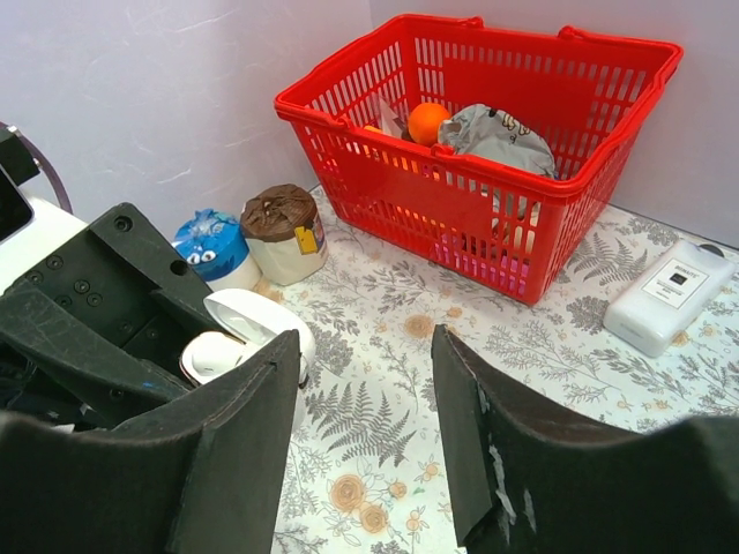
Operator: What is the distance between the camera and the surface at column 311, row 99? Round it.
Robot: 27 in
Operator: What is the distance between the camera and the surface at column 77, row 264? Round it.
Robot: 8 in
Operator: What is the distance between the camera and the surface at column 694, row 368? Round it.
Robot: 21 in
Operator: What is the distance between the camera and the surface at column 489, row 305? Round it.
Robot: 25 in
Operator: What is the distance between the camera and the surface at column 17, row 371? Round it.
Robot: 11 in
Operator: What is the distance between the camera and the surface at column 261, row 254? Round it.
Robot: 27 in
